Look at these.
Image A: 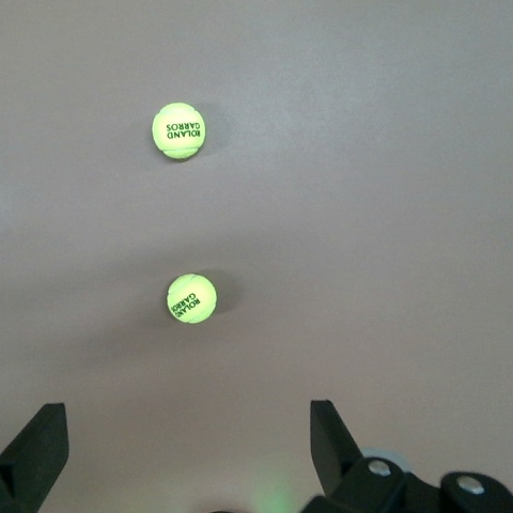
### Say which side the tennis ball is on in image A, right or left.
left

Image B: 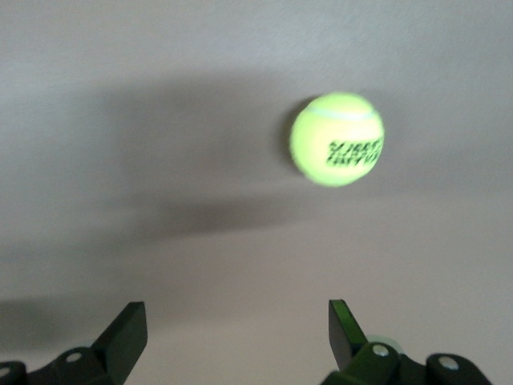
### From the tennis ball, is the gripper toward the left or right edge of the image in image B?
left

